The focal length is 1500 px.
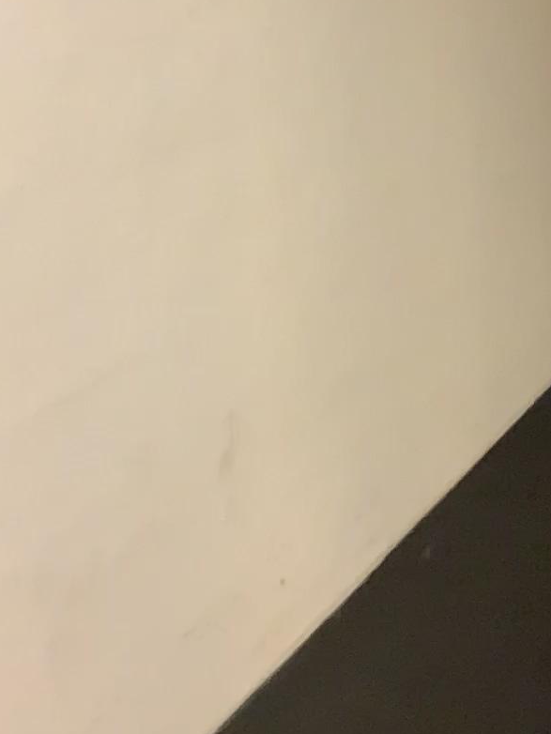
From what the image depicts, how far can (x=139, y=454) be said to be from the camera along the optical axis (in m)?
2.27

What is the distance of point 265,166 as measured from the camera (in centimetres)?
244

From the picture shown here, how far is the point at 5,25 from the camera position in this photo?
1.86 m

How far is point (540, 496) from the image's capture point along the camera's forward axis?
3.18m

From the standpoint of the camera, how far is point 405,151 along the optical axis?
9.38ft

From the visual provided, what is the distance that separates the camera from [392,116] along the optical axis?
2.79 meters

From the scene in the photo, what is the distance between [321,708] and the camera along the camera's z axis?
2.57 meters

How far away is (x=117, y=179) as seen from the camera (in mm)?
2119

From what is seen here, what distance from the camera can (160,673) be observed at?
7.89ft

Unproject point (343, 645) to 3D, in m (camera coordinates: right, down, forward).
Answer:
(0.12, 0.49, 2.74)

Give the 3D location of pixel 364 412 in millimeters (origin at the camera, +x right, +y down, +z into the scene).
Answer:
(170, 86, 2879)
